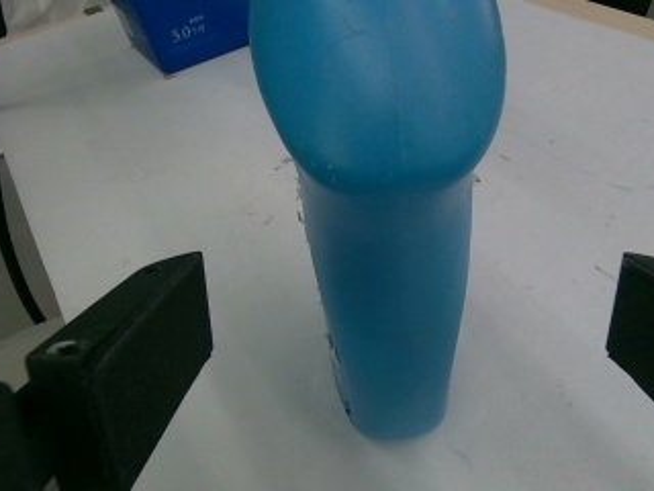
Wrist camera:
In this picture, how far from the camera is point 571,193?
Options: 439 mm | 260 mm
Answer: 260 mm
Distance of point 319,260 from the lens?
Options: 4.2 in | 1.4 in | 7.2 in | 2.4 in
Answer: 4.2 in
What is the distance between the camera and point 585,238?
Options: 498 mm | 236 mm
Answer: 236 mm
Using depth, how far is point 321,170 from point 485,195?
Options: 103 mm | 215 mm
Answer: 215 mm
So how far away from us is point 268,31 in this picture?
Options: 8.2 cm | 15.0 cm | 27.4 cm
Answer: 8.2 cm
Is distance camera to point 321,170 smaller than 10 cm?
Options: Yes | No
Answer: Yes
